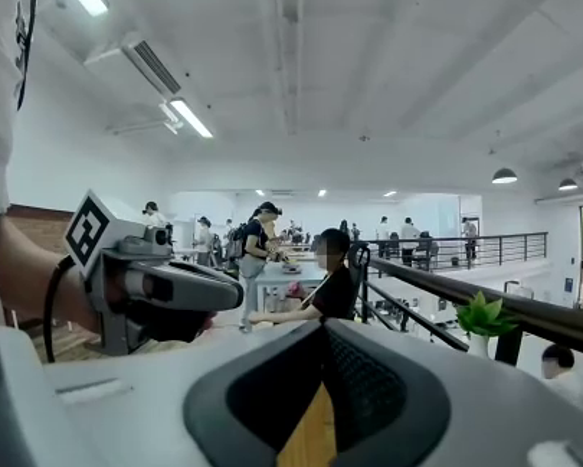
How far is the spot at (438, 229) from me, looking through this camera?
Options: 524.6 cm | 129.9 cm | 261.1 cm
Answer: 524.6 cm
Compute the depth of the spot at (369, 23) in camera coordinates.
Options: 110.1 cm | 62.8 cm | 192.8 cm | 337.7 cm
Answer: 192.8 cm
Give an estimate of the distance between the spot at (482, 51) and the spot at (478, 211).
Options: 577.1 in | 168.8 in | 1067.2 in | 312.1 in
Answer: 168.8 in
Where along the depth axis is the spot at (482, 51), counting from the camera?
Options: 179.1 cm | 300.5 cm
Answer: 179.1 cm
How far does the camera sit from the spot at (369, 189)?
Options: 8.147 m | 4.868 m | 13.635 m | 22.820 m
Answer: 4.868 m
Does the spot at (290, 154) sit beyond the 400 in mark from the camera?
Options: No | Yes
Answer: No
